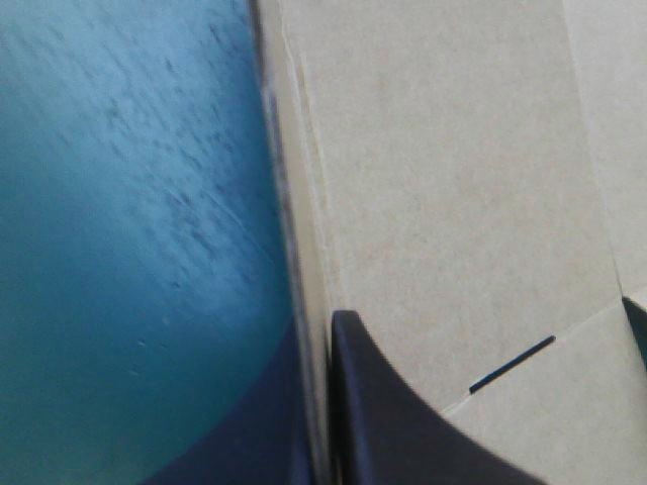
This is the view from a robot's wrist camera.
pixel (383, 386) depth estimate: 8.3 centimeters
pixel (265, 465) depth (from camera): 6.2 centimeters
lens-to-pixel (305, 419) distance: 7.5 centimeters
